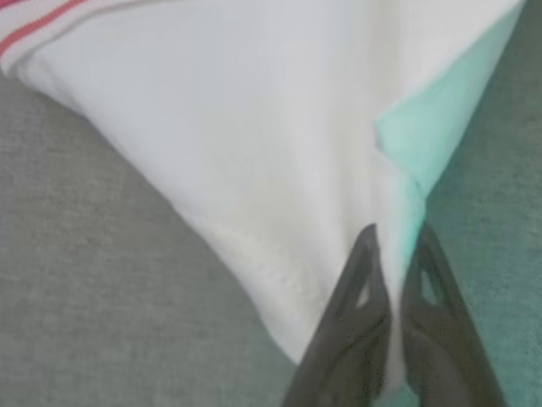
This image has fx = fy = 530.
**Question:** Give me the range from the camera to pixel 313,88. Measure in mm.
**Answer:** roughly 123 mm

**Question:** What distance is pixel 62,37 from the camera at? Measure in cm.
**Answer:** roughly 14.7 cm

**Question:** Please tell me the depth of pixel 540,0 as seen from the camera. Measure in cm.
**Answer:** roughly 13.6 cm

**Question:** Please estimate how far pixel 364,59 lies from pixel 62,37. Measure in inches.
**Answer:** roughly 3.1 in

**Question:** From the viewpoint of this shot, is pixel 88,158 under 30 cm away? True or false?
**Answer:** true

